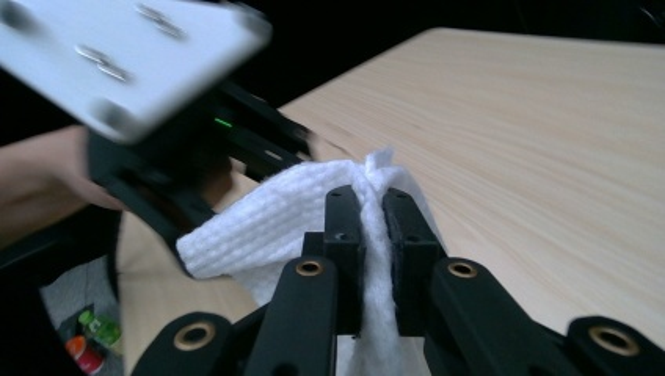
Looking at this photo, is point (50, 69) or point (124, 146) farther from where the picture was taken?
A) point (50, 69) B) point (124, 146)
B
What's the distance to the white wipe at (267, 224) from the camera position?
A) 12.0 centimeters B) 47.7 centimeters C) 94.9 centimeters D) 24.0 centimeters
A
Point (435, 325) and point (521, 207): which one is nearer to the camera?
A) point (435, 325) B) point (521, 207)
A
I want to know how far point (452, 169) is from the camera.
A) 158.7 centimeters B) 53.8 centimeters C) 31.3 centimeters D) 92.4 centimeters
C
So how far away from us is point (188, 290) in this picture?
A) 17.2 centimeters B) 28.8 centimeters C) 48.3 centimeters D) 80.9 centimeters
B
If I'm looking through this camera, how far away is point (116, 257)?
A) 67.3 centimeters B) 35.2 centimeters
B
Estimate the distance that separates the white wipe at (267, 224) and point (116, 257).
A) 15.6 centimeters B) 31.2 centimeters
B
